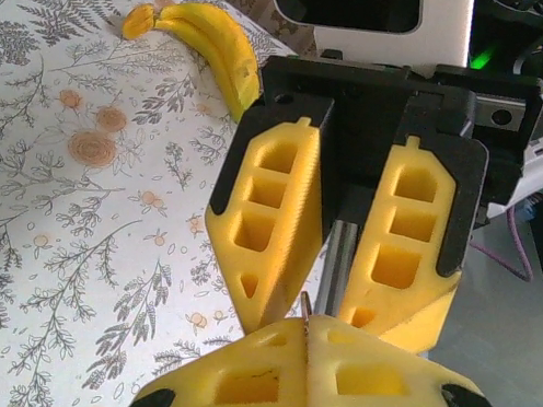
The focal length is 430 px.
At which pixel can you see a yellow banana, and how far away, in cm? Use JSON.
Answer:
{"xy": [219, 41], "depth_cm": 48.3}

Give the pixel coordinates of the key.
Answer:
(304,301)

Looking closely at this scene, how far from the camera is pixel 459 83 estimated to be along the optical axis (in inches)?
5.44

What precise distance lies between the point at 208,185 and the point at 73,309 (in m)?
0.17

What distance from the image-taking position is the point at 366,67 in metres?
0.14

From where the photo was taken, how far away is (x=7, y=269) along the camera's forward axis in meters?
0.31

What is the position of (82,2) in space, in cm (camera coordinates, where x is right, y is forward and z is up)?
(-20.6, 46.6, 22.0)

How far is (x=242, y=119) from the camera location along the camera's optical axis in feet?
0.44

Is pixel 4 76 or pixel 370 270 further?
pixel 4 76

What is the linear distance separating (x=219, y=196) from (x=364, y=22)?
6.5 cm

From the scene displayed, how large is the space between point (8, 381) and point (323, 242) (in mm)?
237

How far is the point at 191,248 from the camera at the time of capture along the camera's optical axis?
390 mm

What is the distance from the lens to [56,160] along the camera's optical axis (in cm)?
36.6

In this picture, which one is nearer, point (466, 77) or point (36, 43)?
point (466, 77)

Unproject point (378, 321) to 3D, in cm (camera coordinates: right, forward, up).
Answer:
(2.5, 10.0, -2.8)

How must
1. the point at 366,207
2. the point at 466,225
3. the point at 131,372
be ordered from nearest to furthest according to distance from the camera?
the point at 466,225
the point at 366,207
the point at 131,372

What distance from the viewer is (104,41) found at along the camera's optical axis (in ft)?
1.50

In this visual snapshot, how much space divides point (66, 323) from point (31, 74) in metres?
0.23

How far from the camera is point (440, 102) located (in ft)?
0.41
